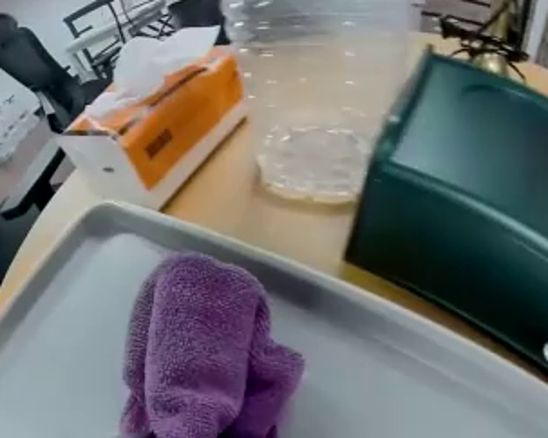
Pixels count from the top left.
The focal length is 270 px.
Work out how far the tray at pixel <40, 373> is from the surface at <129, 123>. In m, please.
0.179 m
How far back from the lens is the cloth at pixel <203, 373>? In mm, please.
80 mm
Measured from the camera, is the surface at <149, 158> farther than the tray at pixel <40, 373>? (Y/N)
Y
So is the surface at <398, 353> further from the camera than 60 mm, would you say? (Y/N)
Y
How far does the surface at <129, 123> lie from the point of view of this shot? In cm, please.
17.0 cm
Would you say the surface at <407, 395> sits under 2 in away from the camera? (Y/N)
N
